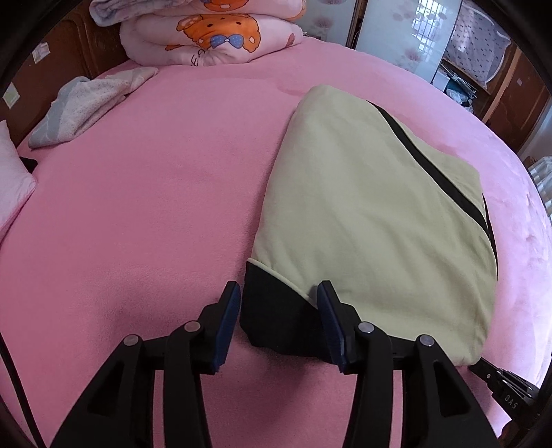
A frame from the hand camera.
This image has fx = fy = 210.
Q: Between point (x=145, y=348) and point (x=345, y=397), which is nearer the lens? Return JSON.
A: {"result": "point (x=145, y=348)"}
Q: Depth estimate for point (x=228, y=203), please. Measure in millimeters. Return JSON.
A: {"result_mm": 195}
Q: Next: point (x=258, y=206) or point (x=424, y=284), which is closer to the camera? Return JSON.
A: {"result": "point (x=424, y=284)"}
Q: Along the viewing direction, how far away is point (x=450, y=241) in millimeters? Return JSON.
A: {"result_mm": 158}
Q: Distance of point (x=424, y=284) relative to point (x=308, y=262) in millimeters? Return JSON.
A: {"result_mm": 103}
